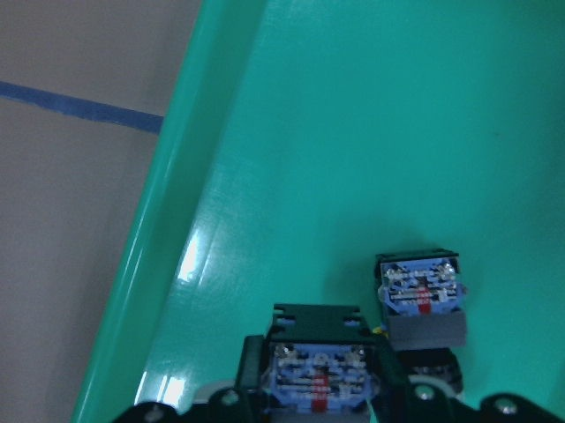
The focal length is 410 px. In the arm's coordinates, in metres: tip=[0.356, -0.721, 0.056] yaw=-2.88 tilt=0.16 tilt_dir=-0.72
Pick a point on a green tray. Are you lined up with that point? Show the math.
Green tray: at (338, 131)
Where the gripper would land: (316, 327)
Offset right in the image ≈ 0.014 m
Offset up in the image ≈ 0.098 m
Image right, in the arm's axes = (cos(yaw), sin(yaw)) = (cos(-2.88), sin(-2.88)) = (-0.966, -0.259)
Image up, in the arm's axes = (-sin(yaw), cos(yaw)) = (0.259, -0.966)
Move = offset right × image right + offset up × image up = 0.014 × (-0.966, -0.259) + 0.098 × (0.259, -0.966) = (0.012, -0.098) m
Goal = tip + move = (0.356, -0.721) + (0.012, -0.098) = (0.368, -0.819) m
Distance to move = √(0.012² + (-0.098)²) = 0.099 m
Lined up (within 0.02 m)? 0.099 ≥ 0.02, so no
